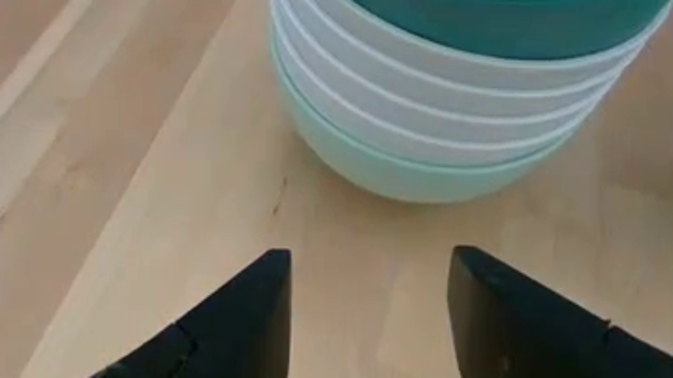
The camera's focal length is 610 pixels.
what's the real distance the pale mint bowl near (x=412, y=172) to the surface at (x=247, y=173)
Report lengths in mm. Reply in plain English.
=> 104 mm or so.
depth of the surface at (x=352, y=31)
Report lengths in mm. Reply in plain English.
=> Close to 208 mm.
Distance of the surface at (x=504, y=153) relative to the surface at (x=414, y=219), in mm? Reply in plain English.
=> The distance is about 90 mm.
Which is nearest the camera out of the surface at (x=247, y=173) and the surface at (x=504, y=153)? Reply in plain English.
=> The surface at (x=504, y=153), by the look of it.
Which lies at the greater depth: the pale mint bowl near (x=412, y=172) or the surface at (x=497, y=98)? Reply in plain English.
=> I think the pale mint bowl near (x=412, y=172).
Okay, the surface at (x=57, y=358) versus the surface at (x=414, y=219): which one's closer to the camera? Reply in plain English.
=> The surface at (x=57, y=358) is closest.
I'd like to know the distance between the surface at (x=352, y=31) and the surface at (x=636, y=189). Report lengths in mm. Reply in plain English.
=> That's roughly 222 mm.
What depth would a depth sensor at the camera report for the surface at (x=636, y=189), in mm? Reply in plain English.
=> Somewhere near 348 mm.
